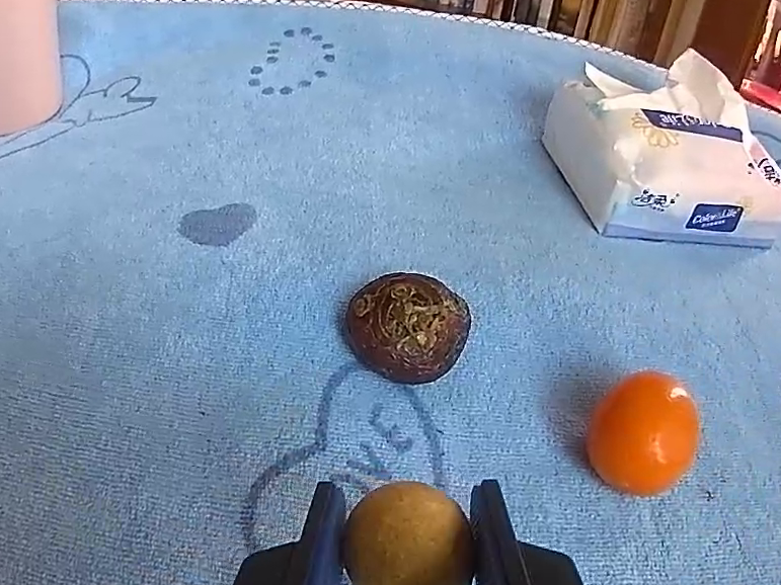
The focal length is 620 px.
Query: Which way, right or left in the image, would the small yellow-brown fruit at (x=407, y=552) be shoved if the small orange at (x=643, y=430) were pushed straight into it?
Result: Left.
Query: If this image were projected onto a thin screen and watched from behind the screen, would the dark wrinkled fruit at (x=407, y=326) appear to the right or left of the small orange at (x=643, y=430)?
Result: Right.
